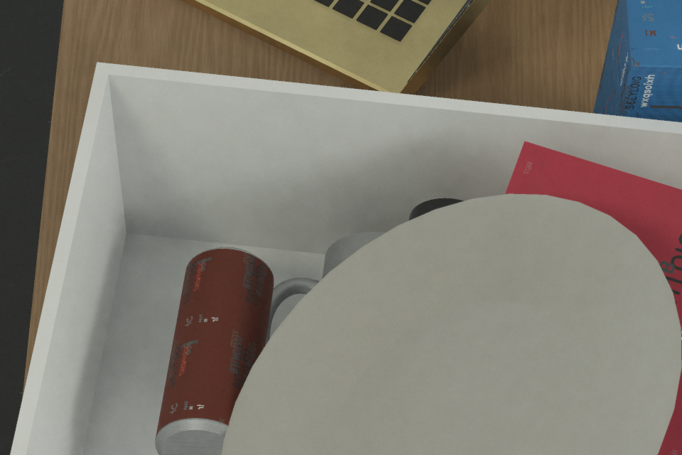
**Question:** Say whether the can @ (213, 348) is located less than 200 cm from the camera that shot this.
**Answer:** Yes

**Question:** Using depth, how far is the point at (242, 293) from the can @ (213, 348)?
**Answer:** roughly 4.6 cm

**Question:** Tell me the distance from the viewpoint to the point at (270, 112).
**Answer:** Estimated at 118.3 cm.

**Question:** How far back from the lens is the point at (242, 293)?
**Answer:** Roughly 117.6 cm.

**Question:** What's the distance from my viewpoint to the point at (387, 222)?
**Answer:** Roughly 126.6 cm from the viewpoint.

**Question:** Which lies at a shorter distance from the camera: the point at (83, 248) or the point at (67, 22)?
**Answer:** The point at (83, 248) sits closer.

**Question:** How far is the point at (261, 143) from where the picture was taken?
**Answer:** The point at (261, 143) sits about 121.0 cm away.

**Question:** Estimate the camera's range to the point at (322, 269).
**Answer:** 129.8 cm, roughly.

